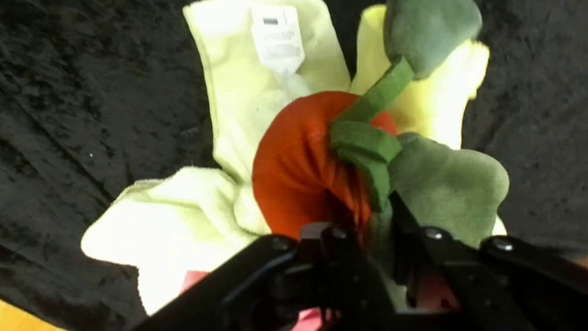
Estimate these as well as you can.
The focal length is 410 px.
Q1. Distance between pixel column 543, row 263 and pixel column 289, row 310 please
a. 13.6 centimeters b. 7.1 centimeters
A1. b. 7.1 centimeters

Q2. Is pixel column 289, row 310 less than 5 centimeters out from the lens?
a. Yes b. No
A2. b. No

Q3. Guess how far pixel column 154, row 224 is from the lens.
a. 28.4 centimeters b. 55.9 centimeters c. 39.8 centimeters
A3. a. 28.4 centimeters

Q4. Identify whichever of pixel column 529, row 13 and pixel column 293, row 322 lies farther from the camera.
a. pixel column 529, row 13 b. pixel column 293, row 322
A4. a. pixel column 529, row 13

Q5. Determine whether pixel column 543, row 263 is located at a distance greater than 20 centimeters from the camera.
a. No b. Yes
A5. a. No

